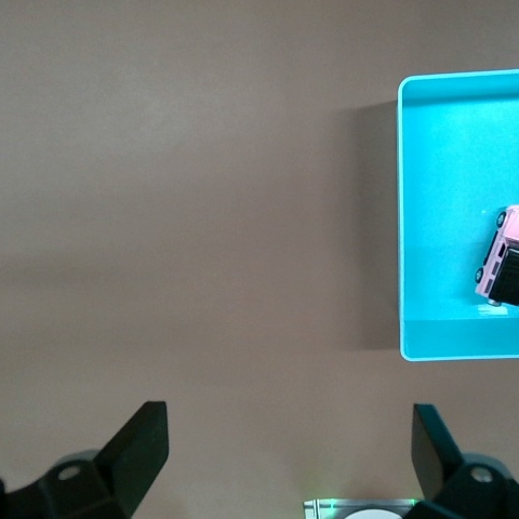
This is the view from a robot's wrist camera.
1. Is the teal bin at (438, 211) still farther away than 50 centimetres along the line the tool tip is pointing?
No
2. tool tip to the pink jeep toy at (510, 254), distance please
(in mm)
Estimated at 397 millimetres.
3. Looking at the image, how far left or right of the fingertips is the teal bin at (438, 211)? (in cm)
Should be 15.7 centimetres right.
